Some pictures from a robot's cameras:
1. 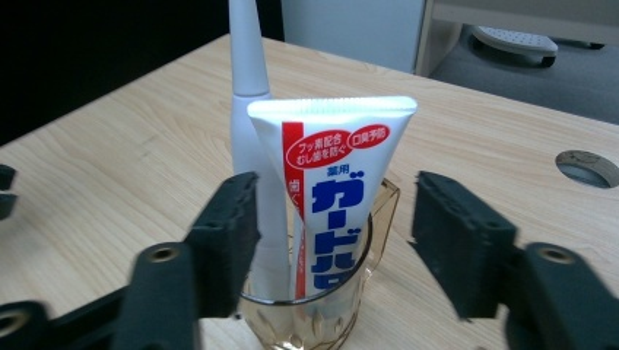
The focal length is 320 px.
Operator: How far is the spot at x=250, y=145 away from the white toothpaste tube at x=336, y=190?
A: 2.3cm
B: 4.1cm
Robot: B
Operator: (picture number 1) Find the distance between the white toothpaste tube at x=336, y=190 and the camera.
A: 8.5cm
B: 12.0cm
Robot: B
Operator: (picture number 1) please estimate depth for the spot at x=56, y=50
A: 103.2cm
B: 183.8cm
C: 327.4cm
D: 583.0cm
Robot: A
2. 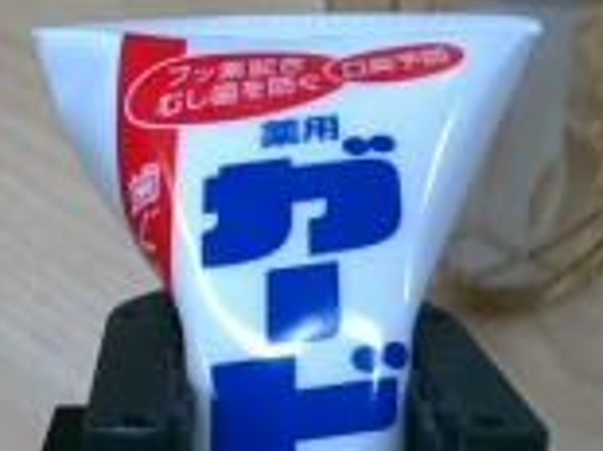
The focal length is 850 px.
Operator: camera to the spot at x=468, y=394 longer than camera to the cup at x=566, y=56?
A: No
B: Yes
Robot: A
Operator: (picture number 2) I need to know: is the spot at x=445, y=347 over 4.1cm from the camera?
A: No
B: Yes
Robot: B
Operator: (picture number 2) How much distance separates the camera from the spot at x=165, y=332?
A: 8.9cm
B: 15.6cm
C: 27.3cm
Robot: A
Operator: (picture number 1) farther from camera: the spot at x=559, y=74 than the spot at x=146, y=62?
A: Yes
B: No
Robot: A
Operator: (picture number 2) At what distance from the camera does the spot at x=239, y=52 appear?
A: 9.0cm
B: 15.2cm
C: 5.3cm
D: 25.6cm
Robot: A
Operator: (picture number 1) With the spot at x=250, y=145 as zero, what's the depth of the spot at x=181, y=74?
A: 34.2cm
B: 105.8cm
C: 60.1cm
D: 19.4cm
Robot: A
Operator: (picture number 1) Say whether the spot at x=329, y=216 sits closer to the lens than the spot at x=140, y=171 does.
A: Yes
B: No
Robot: A
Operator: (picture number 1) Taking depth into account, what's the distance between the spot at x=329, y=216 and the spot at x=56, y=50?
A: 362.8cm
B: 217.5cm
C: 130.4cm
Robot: C
